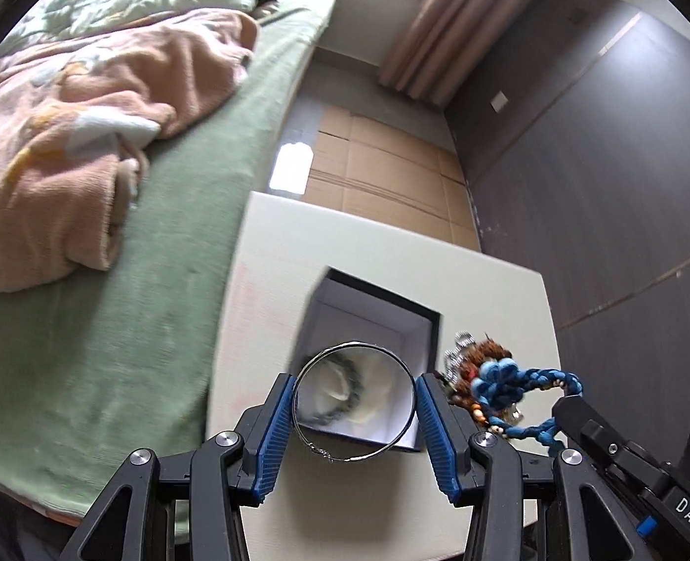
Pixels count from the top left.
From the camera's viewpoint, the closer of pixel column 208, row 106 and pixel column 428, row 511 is pixel column 428, row 511.
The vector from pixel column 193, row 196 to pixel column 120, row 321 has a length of 14.2 cm.
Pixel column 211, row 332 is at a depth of 23.2 cm.
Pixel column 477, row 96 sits 124.2 cm from the camera.
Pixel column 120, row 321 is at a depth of 20.1 cm.
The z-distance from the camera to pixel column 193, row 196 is 27.5 cm.
